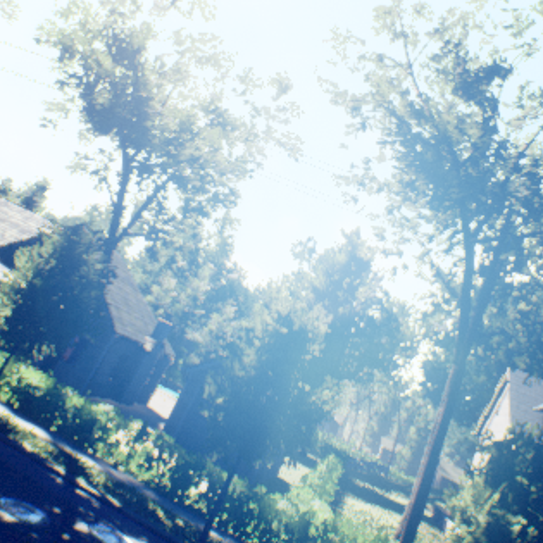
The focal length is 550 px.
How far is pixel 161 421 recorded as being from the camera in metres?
36.1

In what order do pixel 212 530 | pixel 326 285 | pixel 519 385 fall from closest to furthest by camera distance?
pixel 212 530 → pixel 519 385 → pixel 326 285

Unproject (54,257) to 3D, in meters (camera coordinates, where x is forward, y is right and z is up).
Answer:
(19.26, -7.16, 0.71)

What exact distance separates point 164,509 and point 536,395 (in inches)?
1043

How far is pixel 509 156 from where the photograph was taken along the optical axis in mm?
19039

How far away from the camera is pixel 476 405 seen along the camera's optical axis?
7482 centimetres

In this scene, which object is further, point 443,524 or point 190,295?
point 190,295

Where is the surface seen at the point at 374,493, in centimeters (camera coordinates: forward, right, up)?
(5610, 1000, -1980)

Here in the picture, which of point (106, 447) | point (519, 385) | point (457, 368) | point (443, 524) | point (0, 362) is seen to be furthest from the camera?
point (443, 524)

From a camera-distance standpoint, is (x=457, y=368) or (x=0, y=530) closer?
(x=0, y=530)

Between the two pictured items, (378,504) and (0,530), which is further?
(378,504)

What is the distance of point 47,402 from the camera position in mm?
21195

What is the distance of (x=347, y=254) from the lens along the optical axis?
66232 mm

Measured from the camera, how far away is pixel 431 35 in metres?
20.9

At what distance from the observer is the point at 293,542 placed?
18888mm

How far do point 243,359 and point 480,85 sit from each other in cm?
1243

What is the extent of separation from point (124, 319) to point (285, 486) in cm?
1334

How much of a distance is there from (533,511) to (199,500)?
1013cm

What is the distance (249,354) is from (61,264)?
7.34 metres

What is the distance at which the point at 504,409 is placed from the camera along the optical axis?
37227 millimetres

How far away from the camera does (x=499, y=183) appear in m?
22.4

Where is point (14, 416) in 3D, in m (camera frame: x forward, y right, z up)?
(19.56, -8.07, -4.27)

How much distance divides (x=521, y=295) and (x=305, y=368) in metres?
14.4
